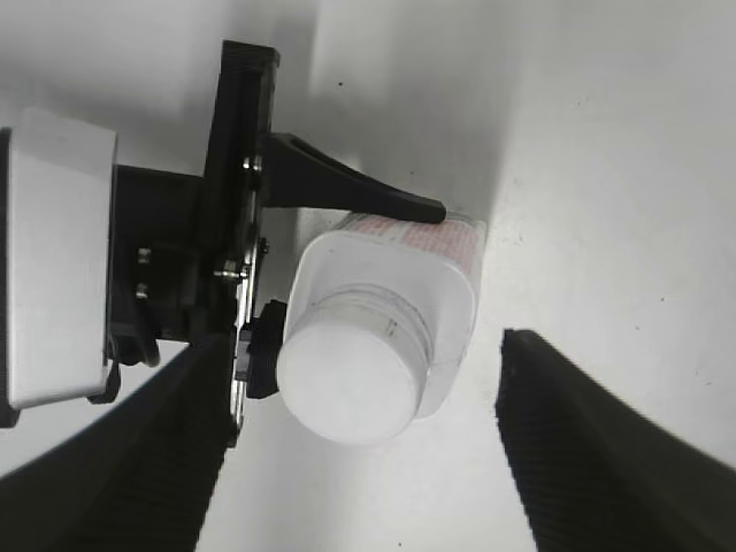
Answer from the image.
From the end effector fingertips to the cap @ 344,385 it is 2 cm.
